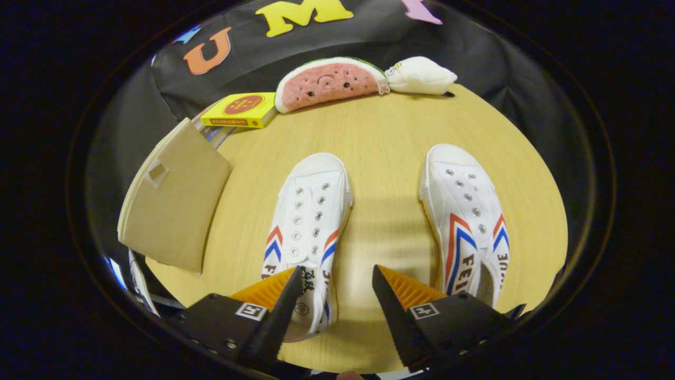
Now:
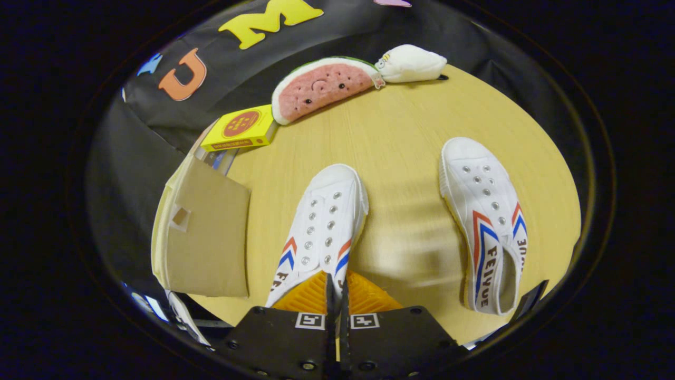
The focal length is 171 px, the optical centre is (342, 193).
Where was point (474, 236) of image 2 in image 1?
[449, 240]
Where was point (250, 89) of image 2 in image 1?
[261, 76]
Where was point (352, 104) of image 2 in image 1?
[352, 105]
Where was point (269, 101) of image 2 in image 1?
[275, 88]
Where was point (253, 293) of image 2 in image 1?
[207, 271]
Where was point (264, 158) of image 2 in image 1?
[255, 140]
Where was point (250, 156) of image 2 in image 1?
[242, 136]
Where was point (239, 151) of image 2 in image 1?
[234, 130]
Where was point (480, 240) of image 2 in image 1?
[455, 246]
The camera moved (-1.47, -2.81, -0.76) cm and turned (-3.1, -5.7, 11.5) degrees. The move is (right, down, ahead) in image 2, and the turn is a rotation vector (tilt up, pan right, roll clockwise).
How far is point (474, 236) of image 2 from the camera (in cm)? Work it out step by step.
In image 1: (449, 240)
Lens distortion: too large to triangulate
Depth ≈ 12.4 cm
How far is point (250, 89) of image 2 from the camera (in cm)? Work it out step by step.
In image 1: (261, 76)
Lens distortion: too large to triangulate
Depth ≈ 51.2 cm
